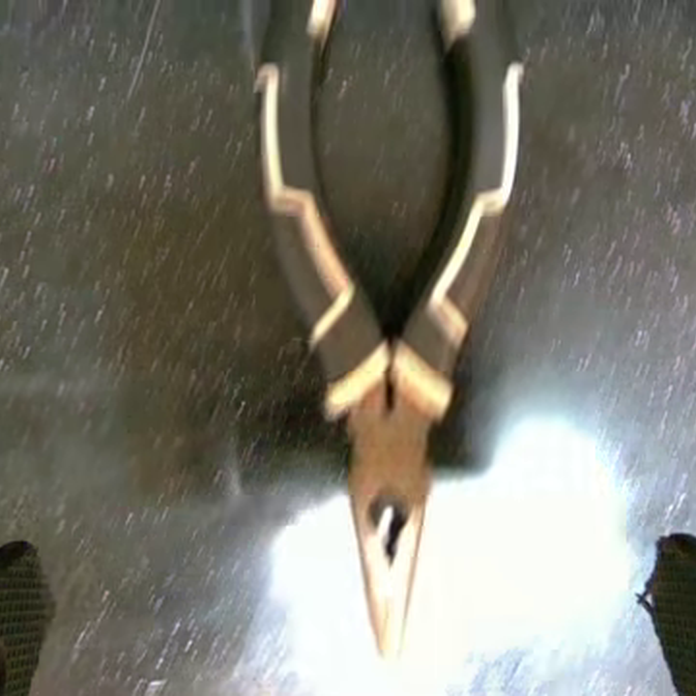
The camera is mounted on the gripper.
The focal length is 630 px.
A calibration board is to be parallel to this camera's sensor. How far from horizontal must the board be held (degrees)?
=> 7°
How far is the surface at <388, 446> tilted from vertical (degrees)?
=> 83°
